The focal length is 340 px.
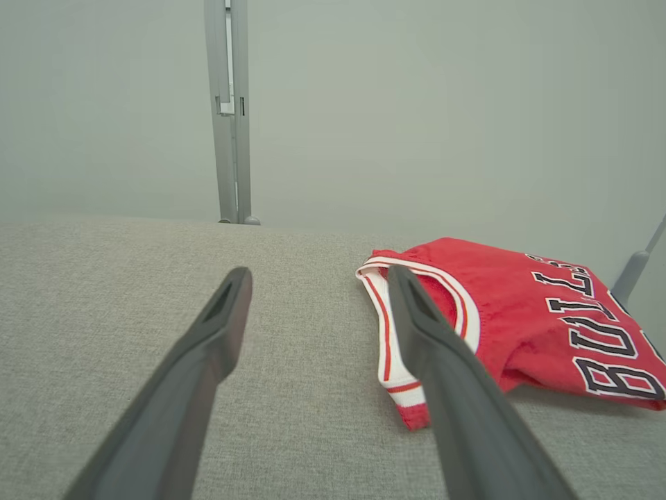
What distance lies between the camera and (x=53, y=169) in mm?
647

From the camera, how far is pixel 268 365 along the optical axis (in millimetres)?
252

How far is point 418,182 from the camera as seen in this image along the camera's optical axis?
72.0cm

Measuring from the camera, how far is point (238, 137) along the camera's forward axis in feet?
2.13

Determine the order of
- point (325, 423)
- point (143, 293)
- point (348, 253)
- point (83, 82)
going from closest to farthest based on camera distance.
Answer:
point (325, 423)
point (143, 293)
point (348, 253)
point (83, 82)

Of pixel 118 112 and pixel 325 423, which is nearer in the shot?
pixel 325 423

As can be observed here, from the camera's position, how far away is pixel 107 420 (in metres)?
0.20

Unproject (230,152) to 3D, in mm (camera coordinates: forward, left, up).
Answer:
(661, 202, 193)

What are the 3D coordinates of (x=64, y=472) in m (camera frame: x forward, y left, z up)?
(0.175, 0.151, -0.126)

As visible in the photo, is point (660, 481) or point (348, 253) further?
point (348, 253)

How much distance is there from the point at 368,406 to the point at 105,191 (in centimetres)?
71.2

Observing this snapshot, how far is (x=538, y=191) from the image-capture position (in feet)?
2.46

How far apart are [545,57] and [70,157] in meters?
0.92

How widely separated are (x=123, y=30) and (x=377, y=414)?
69.9 centimetres

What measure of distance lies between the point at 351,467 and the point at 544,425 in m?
0.14

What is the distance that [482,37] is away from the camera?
1.962 feet

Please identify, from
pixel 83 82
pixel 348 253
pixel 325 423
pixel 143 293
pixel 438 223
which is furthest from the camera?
pixel 438 223

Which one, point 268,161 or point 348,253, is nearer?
point 348,253

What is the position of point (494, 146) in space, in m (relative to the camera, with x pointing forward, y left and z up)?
(0.693, -0.318, 0.204)

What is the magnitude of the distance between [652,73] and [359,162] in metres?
0.56

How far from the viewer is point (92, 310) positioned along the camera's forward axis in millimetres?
277

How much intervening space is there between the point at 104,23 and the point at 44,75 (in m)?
0.15

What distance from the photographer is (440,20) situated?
0.58 meters
